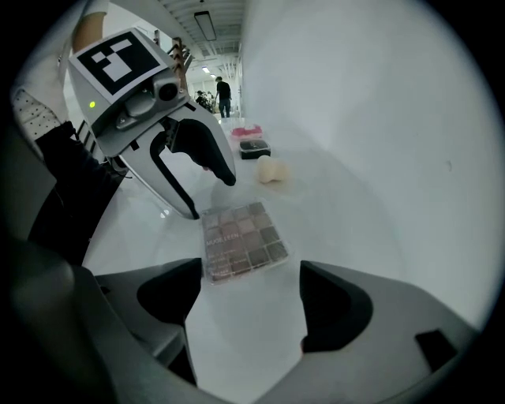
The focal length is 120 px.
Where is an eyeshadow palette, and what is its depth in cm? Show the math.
Position in the image: (240, 239)
Opposite edges: (204, 249), (275, 227)
Size in the image = sqrt((275 - 204)**2 + (249 - 227)**2) = 74 px
Real size ~ 8.3 cm
Distance = focal length * real size / size in the image = 120 * 8.3 / 74 = 13.5 cm
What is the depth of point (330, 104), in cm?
20.3
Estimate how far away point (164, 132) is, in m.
0.087
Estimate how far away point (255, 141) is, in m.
0.256
